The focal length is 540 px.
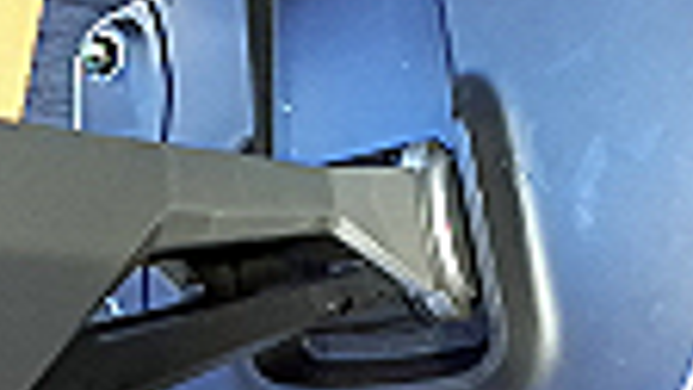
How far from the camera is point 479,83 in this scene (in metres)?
0.412

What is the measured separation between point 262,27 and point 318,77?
84mm

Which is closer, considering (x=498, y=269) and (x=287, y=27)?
(x=498, y=269)

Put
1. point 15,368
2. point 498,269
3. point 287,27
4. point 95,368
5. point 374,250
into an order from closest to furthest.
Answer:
point 15,368 < point 95,368 < point 374,250 < point 498,269 < point 287,27

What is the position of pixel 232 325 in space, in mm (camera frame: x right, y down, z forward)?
(-42, 49, 205)

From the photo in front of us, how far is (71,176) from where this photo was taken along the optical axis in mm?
139

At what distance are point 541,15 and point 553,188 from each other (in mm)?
134

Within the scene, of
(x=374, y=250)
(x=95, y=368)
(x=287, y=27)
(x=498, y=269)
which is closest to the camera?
(x=95, y=368)

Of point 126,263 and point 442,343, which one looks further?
point 442,343

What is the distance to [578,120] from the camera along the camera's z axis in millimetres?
377

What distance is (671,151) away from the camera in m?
0.349

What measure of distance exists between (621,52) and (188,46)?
398mm

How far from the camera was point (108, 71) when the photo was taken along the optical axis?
58.4 cm

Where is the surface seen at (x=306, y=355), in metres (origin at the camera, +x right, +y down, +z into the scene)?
(-0.034, 0.138, 0.467)

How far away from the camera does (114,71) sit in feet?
1.897

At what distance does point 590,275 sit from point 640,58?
156mm

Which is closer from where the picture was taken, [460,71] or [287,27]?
[460,71]

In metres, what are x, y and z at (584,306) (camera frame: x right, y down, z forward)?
(0.163, 0.076, 0.359)

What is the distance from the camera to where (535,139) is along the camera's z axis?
388mm

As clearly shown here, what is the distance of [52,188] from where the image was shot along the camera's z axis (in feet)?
0.438

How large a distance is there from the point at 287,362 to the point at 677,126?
0.345 metres

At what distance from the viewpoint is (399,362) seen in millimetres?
431
